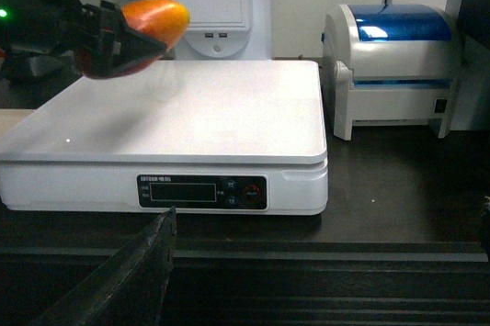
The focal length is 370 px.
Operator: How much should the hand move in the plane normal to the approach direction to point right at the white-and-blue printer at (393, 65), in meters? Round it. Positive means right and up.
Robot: [0.12, -0.09]
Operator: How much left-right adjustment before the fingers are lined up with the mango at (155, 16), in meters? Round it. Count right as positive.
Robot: -0.14
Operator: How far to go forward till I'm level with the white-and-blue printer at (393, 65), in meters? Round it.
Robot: 0.40
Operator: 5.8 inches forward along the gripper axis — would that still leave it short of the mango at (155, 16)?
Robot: yep
